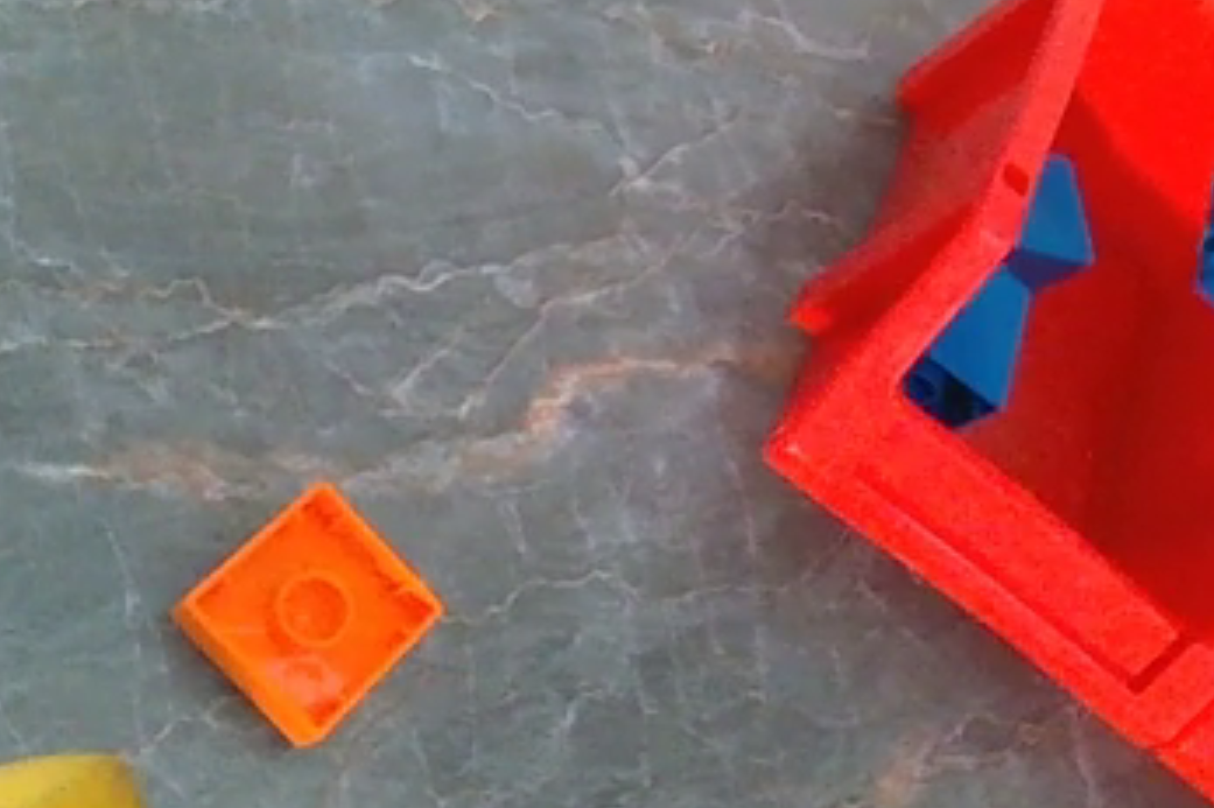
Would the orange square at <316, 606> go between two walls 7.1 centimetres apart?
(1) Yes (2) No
1
